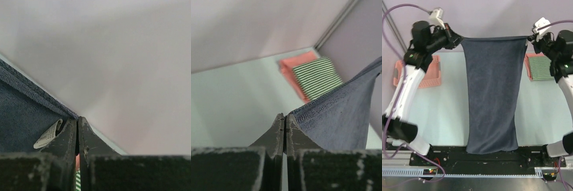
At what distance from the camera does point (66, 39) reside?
1.650 ft

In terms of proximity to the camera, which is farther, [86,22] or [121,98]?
[121,98]

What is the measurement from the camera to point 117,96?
54.1cm

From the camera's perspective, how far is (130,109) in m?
0.55

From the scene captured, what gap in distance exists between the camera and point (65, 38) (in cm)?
50.3

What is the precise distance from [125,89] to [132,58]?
94 mm

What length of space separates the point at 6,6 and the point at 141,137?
1.841 feet

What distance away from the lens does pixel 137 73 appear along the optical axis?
1.563ft

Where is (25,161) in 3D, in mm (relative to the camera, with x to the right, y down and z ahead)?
(-13, 12, 32)

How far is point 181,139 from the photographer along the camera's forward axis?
0.54 metres

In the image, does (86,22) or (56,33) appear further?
(56,33)

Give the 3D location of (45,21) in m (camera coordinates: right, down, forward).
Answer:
(-0.136, -0.200, 0.497)

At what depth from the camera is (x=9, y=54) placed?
630 mm

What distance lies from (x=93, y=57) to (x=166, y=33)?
0.606 ft

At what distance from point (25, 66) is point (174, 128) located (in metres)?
0.51

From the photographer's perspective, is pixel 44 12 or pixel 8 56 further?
pixel 8 56

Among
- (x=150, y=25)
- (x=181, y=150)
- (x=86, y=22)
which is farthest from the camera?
(x=181, y=150)

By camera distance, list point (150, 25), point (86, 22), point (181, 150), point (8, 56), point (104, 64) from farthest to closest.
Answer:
point (8, 56) → point (181, 150) → point (104, 64) → point (86, 22) → point (150, 25)

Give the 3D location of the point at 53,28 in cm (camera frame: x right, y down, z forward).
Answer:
(-11.4, -17.9, 50.0)

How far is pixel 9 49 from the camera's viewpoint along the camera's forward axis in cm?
61.8

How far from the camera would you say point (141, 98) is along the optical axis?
51.2 centimetres

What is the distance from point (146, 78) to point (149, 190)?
0.46 meters

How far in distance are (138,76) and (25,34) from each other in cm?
35.2
